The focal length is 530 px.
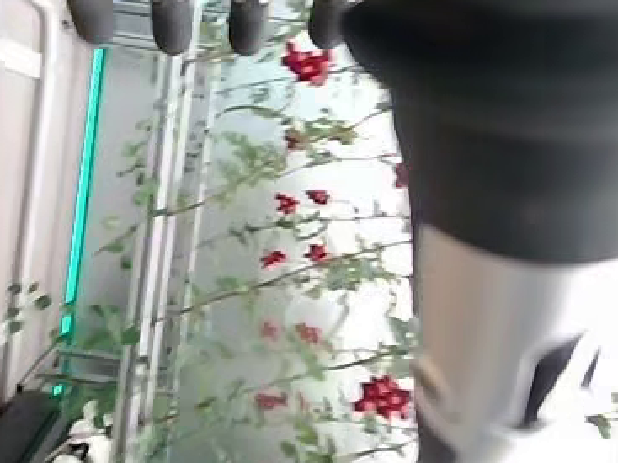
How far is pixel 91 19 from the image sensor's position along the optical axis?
0.148 meters

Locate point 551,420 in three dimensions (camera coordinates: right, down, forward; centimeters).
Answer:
(3.3, 2.6, 8.1)

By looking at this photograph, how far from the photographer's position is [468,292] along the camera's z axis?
7.4cm

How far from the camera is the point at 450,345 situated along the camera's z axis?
0.081 metres

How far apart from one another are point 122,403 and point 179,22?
740mm

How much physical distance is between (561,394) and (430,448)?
1.02 inches

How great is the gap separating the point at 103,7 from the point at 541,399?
145mm

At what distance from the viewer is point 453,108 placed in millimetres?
62

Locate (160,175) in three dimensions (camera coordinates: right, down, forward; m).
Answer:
(-0.229, -0.086, 0.788)

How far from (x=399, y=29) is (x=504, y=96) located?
1.4 centimetres

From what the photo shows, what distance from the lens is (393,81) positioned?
0.218 feet

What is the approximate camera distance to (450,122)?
63 mm

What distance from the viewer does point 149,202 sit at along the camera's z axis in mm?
783

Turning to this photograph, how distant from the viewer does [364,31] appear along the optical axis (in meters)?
0.066

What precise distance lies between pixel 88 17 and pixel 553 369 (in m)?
0.145

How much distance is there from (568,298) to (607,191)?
1.5 centimetres

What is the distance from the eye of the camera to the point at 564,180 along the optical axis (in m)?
0.062

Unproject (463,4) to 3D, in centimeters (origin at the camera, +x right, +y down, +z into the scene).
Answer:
(1.6, -2.4, 5.6)
